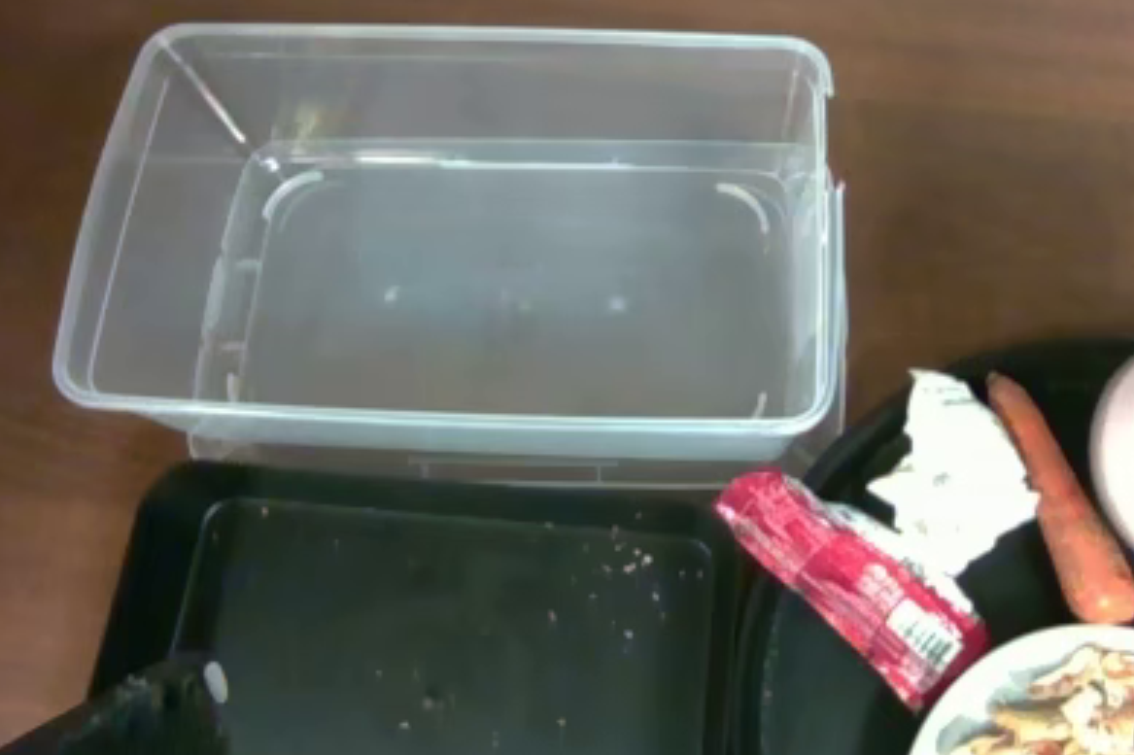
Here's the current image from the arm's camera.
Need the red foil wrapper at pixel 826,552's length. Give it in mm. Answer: 126
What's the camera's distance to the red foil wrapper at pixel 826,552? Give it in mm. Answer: 421
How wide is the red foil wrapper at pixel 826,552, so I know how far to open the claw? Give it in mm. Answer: 47
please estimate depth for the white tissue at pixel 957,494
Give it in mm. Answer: 437
